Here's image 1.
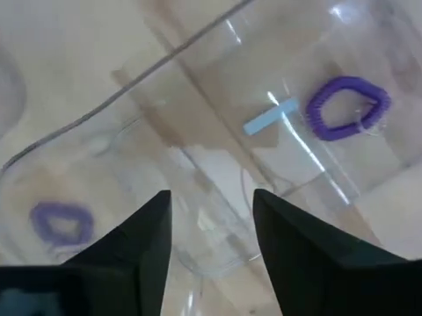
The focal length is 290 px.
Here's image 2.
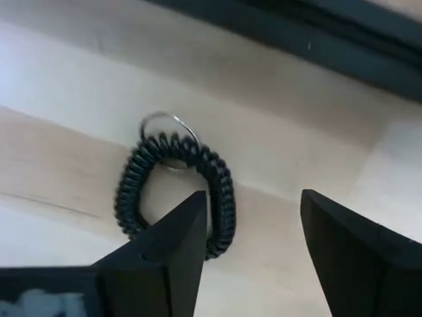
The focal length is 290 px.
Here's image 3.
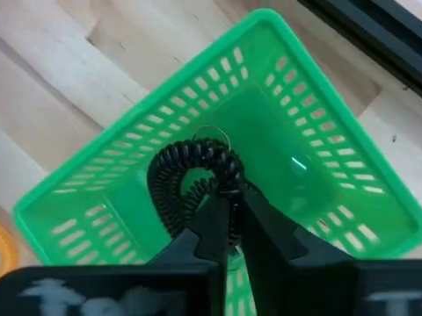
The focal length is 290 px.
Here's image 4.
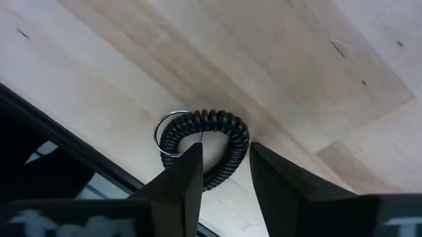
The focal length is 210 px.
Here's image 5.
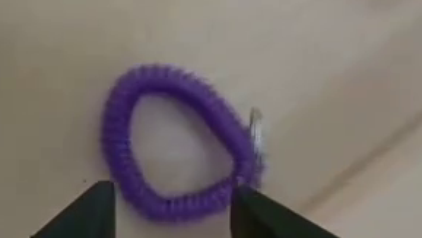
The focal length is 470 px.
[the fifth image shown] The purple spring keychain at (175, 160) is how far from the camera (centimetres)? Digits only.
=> 15.9
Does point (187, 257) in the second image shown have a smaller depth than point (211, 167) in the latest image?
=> Yes
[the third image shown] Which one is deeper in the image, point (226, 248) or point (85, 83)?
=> point (85, 83)
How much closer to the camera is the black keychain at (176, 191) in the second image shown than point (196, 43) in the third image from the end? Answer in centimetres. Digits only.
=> 5.7
